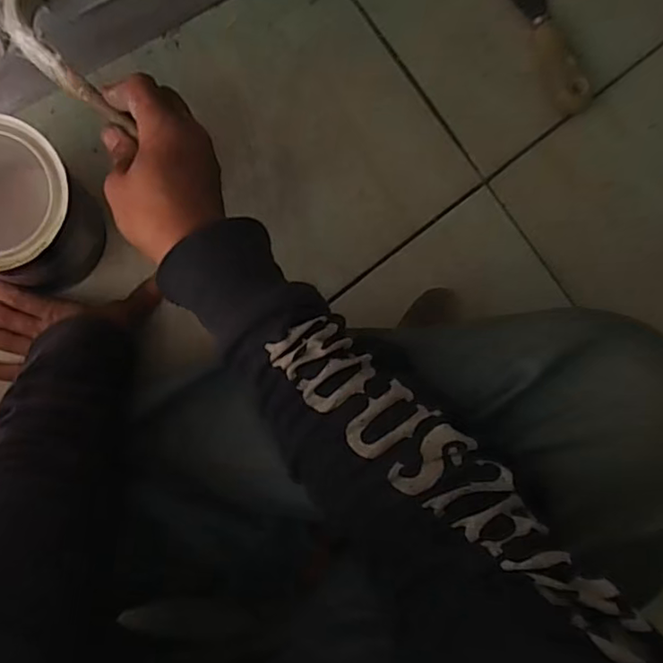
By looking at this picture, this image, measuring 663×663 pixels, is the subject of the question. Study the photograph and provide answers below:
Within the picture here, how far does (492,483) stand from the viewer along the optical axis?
28.8 cm

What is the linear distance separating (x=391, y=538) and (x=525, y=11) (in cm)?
50.2

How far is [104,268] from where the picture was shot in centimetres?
49.5

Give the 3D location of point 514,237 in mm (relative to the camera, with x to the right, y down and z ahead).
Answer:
(162, -83, 567)

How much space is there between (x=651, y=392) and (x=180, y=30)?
45.9 centimetres

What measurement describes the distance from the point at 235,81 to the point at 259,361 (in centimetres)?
31.4

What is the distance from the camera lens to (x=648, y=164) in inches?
23.19

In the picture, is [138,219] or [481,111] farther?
[481,111]

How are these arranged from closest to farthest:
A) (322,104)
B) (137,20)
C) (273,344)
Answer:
1. (273,344)
2. (137,20)
3. (322,104)

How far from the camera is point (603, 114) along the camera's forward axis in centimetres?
58.8

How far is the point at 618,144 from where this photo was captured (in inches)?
23.17

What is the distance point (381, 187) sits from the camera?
548mm

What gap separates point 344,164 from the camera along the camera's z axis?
539 mm

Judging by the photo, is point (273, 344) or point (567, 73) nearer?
point (273, 344)

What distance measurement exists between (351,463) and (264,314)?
91 millimetres

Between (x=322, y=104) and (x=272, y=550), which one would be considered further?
(x=322, y=104)

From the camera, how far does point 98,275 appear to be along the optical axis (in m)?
0.493

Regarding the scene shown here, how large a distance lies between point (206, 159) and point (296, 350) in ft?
0.474

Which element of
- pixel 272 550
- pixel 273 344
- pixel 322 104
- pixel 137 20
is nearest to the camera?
pixel 273 344

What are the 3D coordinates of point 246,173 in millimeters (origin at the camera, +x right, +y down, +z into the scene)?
(-75, -136, 522)

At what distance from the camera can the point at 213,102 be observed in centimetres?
52.2

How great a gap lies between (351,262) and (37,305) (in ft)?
0.874

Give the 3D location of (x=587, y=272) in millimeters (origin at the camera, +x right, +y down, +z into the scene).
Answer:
(233, -52, 587)
